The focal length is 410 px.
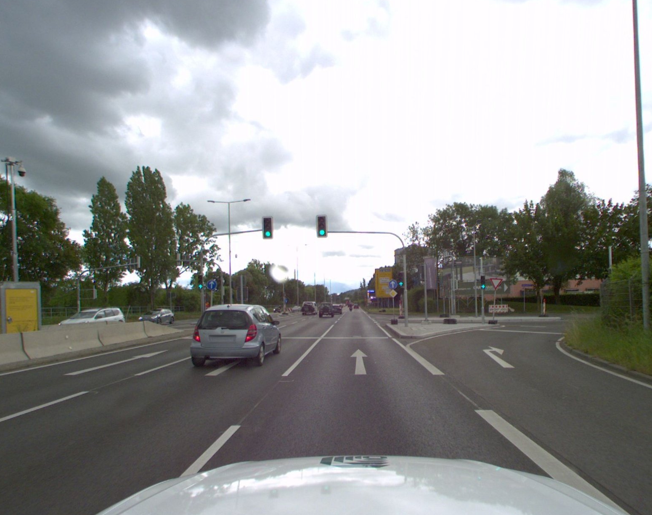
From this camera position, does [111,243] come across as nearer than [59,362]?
No

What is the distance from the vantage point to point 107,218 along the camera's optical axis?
155 feet

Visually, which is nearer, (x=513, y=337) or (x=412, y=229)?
(x=513, y=337)

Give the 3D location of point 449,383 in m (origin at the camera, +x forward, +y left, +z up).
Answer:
(7.36, -2.34, -2.34)

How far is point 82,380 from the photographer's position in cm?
859

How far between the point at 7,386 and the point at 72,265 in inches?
1723

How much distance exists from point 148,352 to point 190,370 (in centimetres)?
475

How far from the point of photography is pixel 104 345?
14936mm

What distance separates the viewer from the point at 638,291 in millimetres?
11929

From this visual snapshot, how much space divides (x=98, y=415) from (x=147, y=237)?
57.4 meters

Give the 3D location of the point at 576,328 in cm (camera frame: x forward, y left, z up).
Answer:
(1256, -809, -226)

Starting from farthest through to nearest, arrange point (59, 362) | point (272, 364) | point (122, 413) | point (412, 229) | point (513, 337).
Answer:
1. point (412, 229)
2. point (513, 337)
3. point (59, 362)
4. point (272, 364)
5. point (122, 413)

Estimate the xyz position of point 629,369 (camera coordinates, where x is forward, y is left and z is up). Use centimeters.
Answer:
(804, -638, -232)

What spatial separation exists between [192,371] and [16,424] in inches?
166

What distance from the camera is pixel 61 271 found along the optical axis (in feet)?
155

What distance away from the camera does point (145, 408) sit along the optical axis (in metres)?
6.08

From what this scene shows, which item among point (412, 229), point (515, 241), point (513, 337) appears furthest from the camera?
point (412, 229)

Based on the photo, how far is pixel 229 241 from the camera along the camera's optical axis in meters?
39.6

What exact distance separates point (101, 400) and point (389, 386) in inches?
192

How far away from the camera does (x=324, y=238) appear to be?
969 inches

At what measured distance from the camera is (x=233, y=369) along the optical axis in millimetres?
9679

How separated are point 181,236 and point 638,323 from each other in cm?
6882

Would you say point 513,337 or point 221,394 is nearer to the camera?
point 221,394
